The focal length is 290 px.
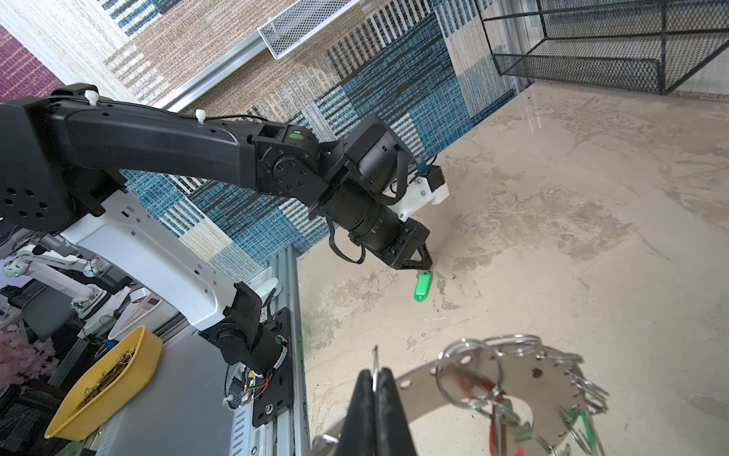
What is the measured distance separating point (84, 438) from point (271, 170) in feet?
2.738

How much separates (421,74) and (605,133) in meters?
0.390

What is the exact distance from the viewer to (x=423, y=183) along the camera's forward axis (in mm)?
400

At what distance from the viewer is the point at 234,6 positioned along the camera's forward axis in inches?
21.40

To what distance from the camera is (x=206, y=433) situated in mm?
501

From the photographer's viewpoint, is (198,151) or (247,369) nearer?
(198,151)

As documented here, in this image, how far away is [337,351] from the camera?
0.463 meters

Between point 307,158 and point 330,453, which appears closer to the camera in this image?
point 330,453

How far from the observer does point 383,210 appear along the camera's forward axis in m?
0.375

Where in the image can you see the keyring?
(534, 381)

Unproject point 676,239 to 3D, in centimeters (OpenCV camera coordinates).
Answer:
(34.0, 1.2, 30.5)

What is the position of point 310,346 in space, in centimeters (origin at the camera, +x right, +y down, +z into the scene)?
(-9.0, 18.9, 50.2)

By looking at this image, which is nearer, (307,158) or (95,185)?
(307,158)

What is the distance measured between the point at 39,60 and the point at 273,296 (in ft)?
1.842

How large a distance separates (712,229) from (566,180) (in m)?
0.170

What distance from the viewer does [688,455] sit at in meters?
0.211

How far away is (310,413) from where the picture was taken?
0.417m

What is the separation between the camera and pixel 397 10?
605 millimetres
